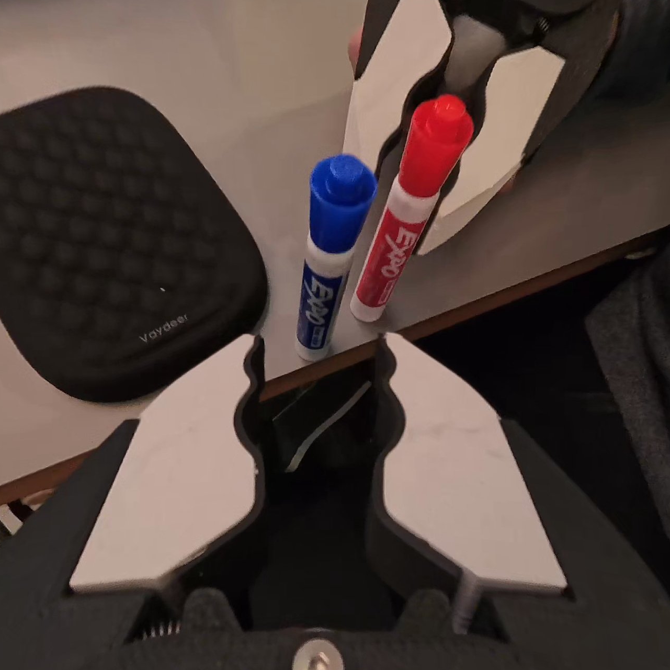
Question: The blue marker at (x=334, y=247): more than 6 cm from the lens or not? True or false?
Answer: true

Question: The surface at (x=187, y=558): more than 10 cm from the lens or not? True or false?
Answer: false

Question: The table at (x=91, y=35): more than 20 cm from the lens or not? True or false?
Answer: true

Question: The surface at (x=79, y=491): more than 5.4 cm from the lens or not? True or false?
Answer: true

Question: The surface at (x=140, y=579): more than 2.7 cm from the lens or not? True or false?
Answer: true

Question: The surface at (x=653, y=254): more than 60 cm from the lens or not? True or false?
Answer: false

